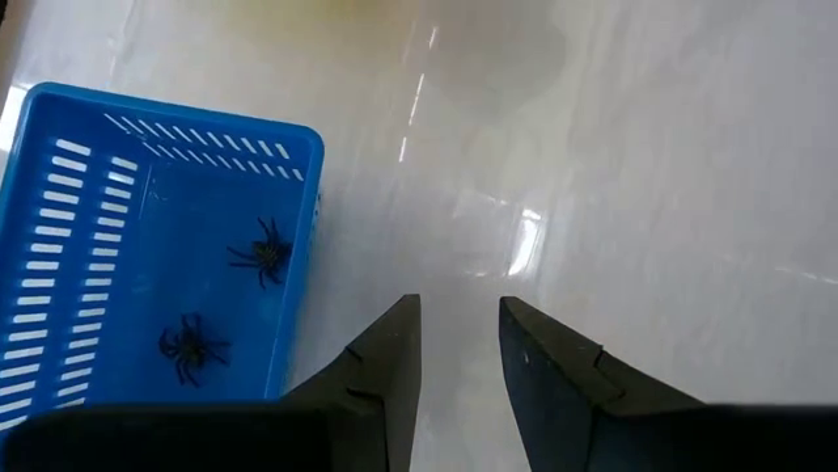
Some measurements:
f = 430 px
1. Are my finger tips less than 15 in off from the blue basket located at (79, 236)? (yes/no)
yes
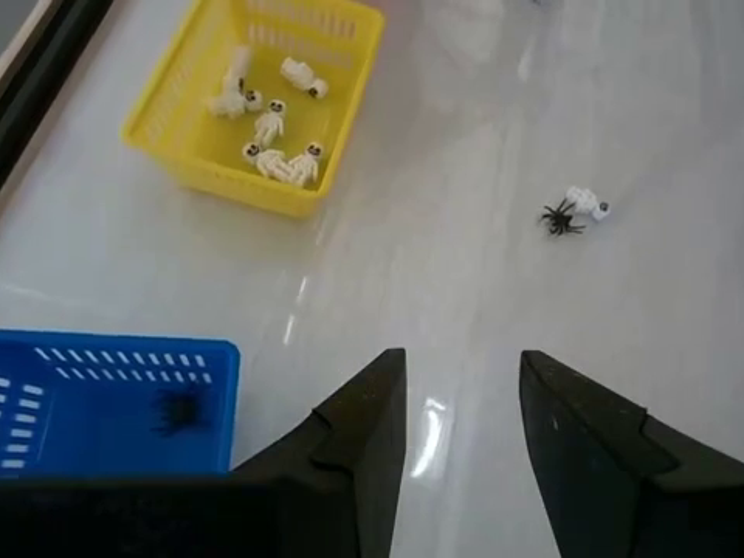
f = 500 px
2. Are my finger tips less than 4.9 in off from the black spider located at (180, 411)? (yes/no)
no
